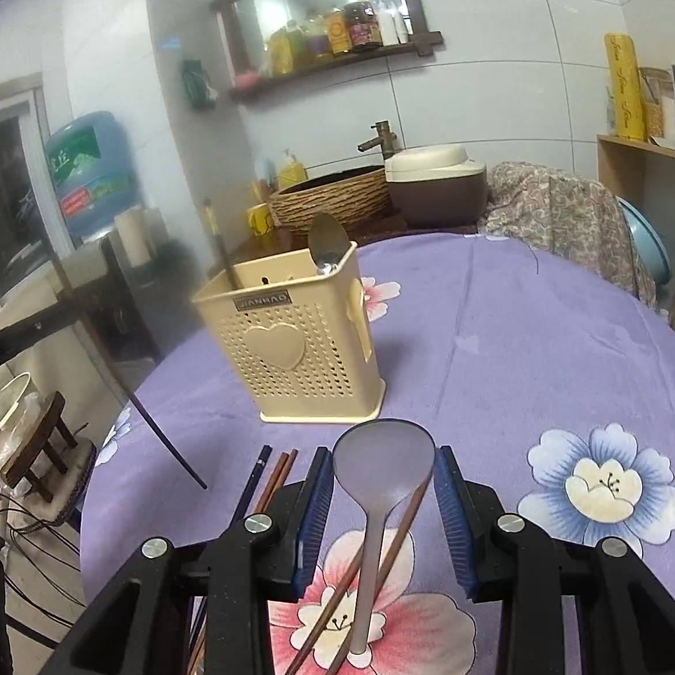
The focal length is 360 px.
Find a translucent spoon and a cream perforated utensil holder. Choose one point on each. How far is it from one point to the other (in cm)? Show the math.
Translucent spoon: at (384, 459), depth ≈ 12.6 cm
Cream perforated utensil holder: at (294, 331), depth ≈ 27.5 cm
Difference in the image plane ≈ 9.4 cm
Depth difference = 27.5 − 12.6 = 14.9 cm
Total distance = √(difference in the image plane² + depth difference²) = √(9.4² + 14.9²) = 17.6 cm
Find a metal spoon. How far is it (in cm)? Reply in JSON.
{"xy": [330, 243], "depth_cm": 27.9}
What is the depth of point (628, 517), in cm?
19.7
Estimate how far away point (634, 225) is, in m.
0.77
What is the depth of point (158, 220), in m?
0.92
